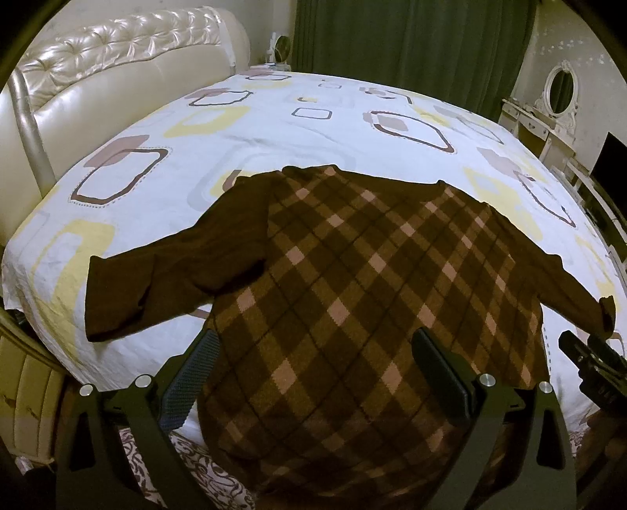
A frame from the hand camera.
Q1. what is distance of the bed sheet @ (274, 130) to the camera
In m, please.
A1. 0.475 m

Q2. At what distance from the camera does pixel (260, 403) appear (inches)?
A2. 6.1 in

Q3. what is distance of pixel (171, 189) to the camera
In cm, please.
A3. 32.3 cm

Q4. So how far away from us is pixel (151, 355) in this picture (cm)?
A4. 16.9 cm

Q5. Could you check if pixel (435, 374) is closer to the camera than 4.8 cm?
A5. No

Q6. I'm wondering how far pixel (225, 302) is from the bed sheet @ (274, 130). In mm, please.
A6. 430 mm

